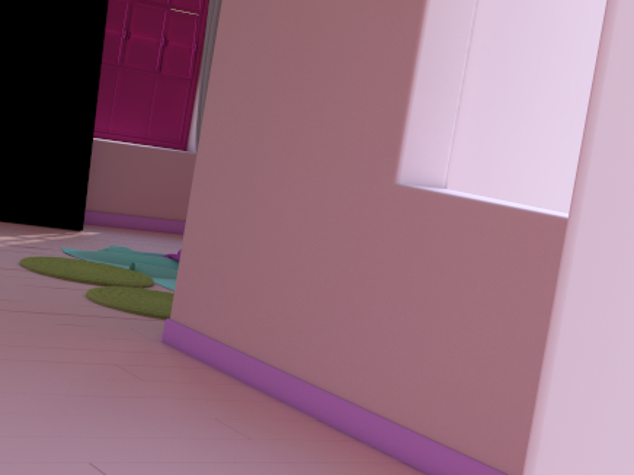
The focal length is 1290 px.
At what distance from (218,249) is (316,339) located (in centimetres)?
82

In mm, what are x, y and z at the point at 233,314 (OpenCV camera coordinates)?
(-354, 324, 5452)

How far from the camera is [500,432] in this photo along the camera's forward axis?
4.16m

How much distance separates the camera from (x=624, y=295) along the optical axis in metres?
0.98

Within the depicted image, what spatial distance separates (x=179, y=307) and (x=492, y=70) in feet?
5.94

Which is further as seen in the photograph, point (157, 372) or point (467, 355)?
point (157, 372)

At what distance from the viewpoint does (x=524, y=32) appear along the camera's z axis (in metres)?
5.02

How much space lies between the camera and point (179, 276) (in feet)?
19.2

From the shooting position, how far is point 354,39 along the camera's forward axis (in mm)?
4940

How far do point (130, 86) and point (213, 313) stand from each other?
5.55 meters

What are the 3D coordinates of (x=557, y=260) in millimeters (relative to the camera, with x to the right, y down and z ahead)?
(726, 68, 4029)

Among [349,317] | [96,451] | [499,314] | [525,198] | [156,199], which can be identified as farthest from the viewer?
[156,199]

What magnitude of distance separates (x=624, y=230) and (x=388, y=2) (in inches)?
154

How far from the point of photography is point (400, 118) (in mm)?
4678

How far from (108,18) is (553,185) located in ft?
20.2

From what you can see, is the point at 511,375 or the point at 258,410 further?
the point at 258,410

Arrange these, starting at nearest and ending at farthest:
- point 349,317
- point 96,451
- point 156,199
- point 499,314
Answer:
point 96,451 < point 499,314 < point 349,317 < point 156,199

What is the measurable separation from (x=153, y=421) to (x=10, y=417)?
20.4 inches

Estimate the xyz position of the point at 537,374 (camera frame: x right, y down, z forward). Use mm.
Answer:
(666, 414, 4058)

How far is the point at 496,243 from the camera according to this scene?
424cm

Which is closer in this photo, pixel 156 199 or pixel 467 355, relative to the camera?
pixel 467 355

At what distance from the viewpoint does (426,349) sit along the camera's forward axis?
14.6 ft

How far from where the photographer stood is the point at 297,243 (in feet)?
16.8
